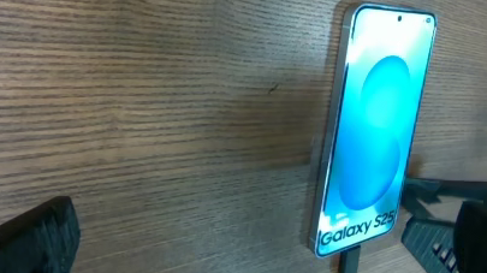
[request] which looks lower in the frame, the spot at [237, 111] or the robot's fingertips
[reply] In the frame, the robot's fingertips appear lower than the spot at [237, 111].
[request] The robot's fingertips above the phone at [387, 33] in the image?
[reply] No.
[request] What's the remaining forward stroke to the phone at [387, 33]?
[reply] That'd be 12.6 cm.
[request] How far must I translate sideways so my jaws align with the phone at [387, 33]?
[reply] 6.2 cm to the right.
